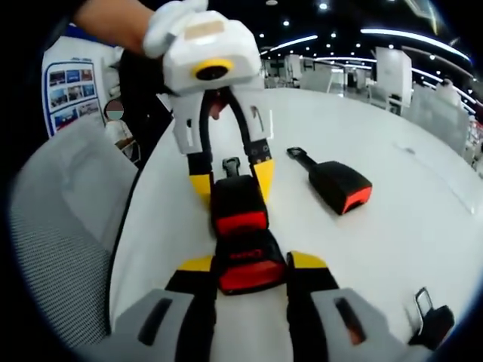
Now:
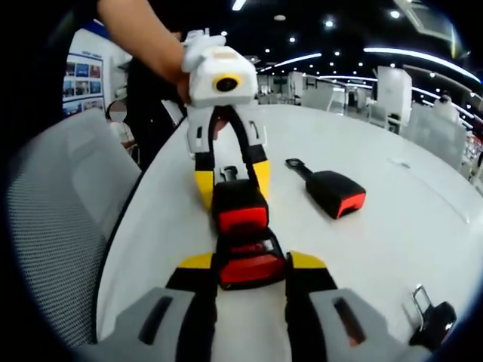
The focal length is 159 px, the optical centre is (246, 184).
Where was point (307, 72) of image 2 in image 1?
[304, 55]
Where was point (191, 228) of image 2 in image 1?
[191, 230]
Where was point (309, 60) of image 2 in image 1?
[304, 43]
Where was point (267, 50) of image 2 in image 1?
[261, 35]
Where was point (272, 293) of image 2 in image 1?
[272, 296]
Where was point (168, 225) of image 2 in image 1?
[168, 228]
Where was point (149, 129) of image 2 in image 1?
[146, 124]
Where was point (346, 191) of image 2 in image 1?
[351, 185]
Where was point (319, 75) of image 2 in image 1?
[316, 57]
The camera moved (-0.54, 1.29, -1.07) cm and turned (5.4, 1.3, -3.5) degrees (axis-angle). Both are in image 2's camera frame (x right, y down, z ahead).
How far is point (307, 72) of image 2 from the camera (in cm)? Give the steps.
In image 1: (304, 55)
Lens distortion: too large to triangulate
Estimated depth ≈ 484.3 cm
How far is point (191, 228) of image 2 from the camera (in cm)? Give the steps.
In image 1: (191, 230)
Lens distortion: too large to triangulate
Estimated depth ≈ 16.3 cm
